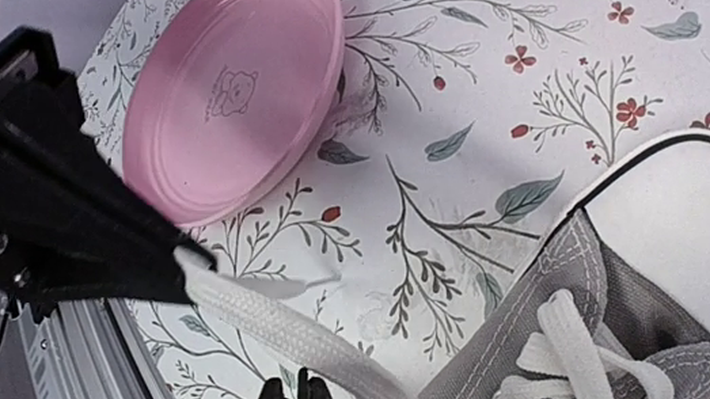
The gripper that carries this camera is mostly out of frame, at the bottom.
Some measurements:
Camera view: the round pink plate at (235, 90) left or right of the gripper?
left
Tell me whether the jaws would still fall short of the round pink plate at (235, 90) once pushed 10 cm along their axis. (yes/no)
yes
